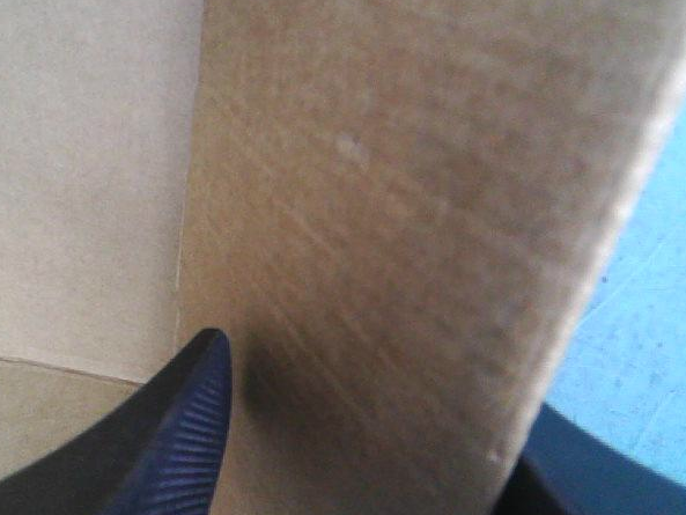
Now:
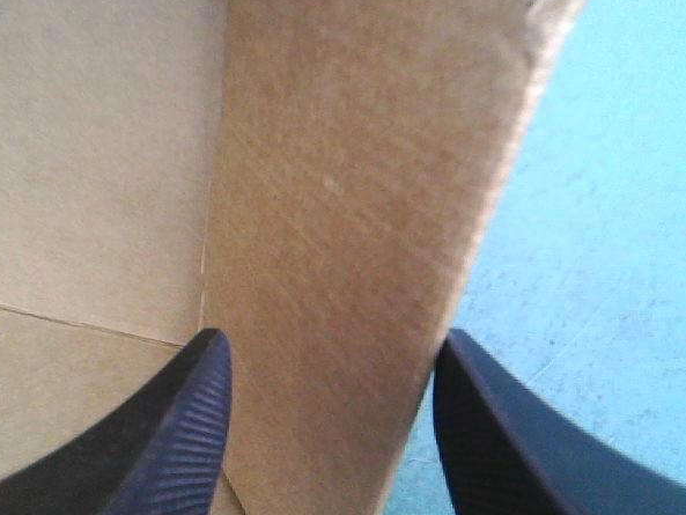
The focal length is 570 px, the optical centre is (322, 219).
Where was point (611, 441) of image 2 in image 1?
[671, 396]
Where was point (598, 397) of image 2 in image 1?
[658, 345]
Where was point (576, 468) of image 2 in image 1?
on the gripper
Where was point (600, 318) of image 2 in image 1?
[667, 250]
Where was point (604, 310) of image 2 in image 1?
[672, 240]
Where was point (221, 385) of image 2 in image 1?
on the gripper
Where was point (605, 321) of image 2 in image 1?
[673, 252]
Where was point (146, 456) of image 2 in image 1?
on the gripper
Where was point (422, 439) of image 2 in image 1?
hidden
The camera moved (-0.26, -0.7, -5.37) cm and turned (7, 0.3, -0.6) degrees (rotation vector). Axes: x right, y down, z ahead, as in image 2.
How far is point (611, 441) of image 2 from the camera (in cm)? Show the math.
In image 1: (671, 396)
Lens distortion: small
Corrected for the turn = (671, 396) rotated by (-7, -0.3, 0.6) degrees = (681, 479)
Parallax in x = 681 − 611 = 70 px
Pixels from centre = 681 − 322 = 359 px
Depth = (focal length × move right − pixels from centre × move ahead) ÷ parallax = (570 × (-0.26) − 359 × (-5.37)) ÷ 70 = (-148.2 − (-1927.83)) ÷ 70 = 1779.63 ÷ 70 = 25.4 cm
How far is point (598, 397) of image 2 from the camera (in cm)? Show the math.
In image 1: (658, 345)
Lens distortion: small
Corrected for the turn = (658, 345) rotated by (-7, -0.3, 0.6) degrees = (664, 424)
Parallax in x = 664 − 598 = 66 px
Pixels from centre = 664 − 322 = 342 px
Depth = (focal length × move right − pixels from centre × move ahead) ÷ parallax = (570 × (-0.26) − 342 × (-5.37)) ÷ 66 = (-148.2 − (-1836.54)) ÷ 66 = 1688.34 ÷ 66 = 25.6 cm
